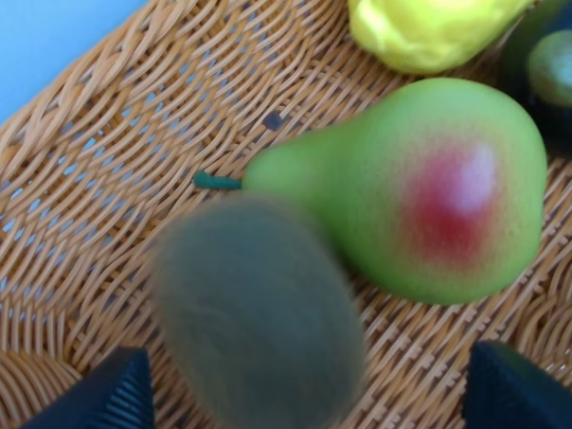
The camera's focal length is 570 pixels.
| sensor-to-pear at [429, 191] distance (mm) | 160 |
| farther from lens, the kiwi at [259, 329] or the tan basket at [98, 182] | tan basket |
| distance camera to the surface at [399, 104] (mm) | 170 |
| the surface at [115, 130] or the surface at [329, 111] farther away | surface at [329, 111] |
| lens-to-surface at [106, 28] distance (mm) | 256 |
| viewer distance to the surface at [532, 101] (mm) | 199 |
| farther of the surface at [192, 248] and the surface at [563, 302] | surface at [563, 302] |
